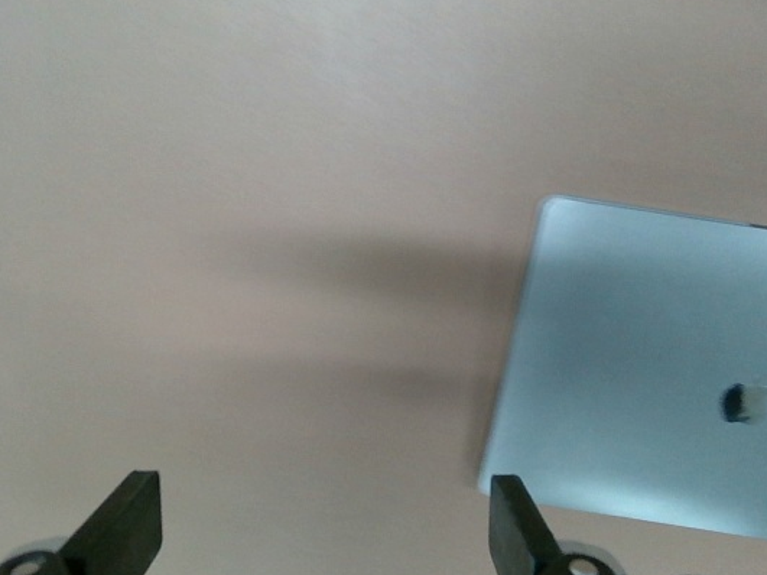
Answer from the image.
Looking down the gripper's axis, how far ahead of the tips is the laptop, in centimetres? Use a full sentence.
Only counting the approach direction, the laptop is forward of the fingertip plane by 19.3 centimeters.
distance left right from fingers to the laptop, in centimetres? Use a full sentence.
Seen from the wrist camera, the laptop is offset from the fingertips by 20.1 centimeters right.
